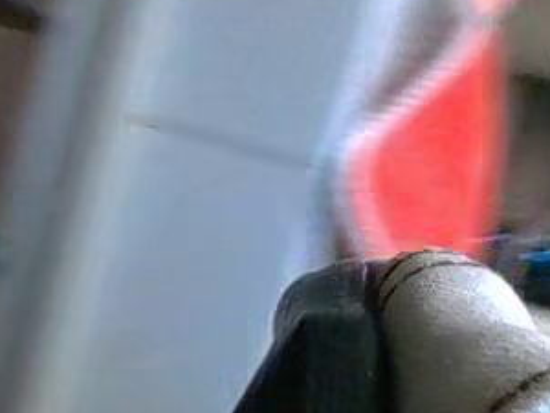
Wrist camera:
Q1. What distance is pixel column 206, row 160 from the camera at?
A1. Approximately 45.7 cm

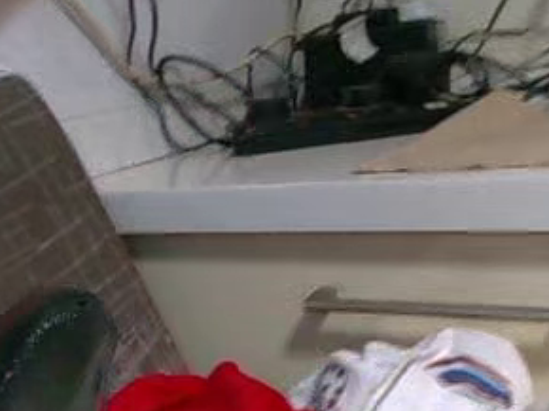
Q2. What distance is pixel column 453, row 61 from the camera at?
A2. Approximately 81.9 cm

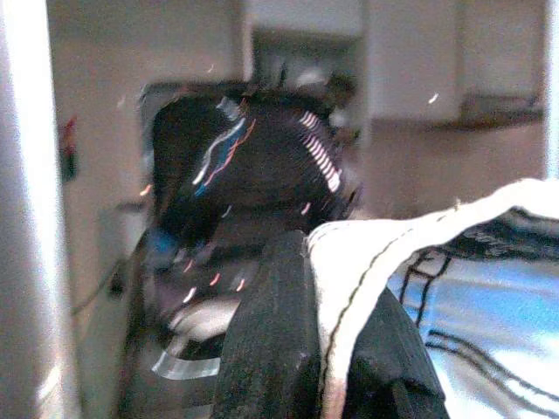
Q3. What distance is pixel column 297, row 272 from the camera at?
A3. Approximately 7.2 cm

